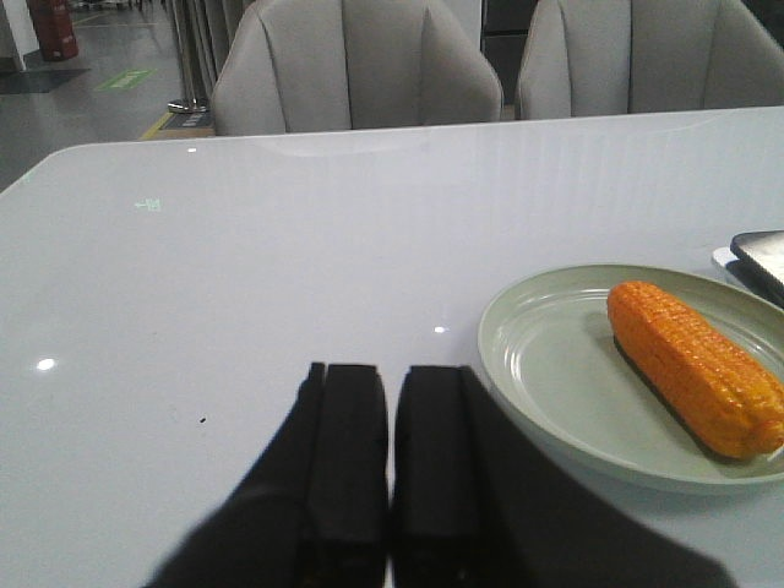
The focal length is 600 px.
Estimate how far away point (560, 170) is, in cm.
67.8
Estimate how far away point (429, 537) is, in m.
0.075
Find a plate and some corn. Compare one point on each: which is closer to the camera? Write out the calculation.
Plate: pixel (565, 385), depth ≈ 35.1 cm
Corn: pixel (728, 398), depth ≈ 28.9 cm
Depths: 28.9 < 35.1
Closer to the camera: corn
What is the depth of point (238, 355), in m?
0.400
